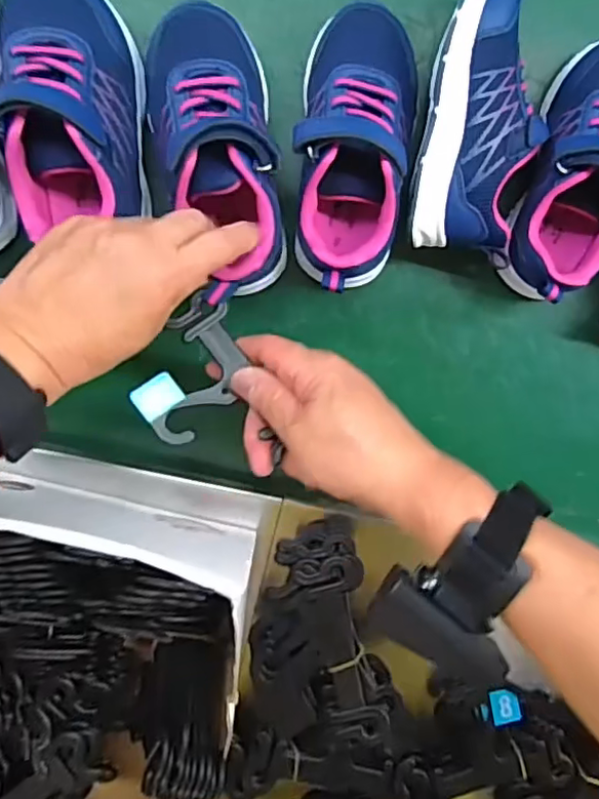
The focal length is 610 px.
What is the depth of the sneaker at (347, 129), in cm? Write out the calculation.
Opposite edges: (371, 2), (334, 291)
True span parallel to the image plane: about 17.7 cm
Span in pixels = sqrt((371 - 334)^2 + (291 - 2)^2) = 291 px
Distance = focal length * true span / span in pixels = 610 * 17.7 / 291 = 37.1 cm
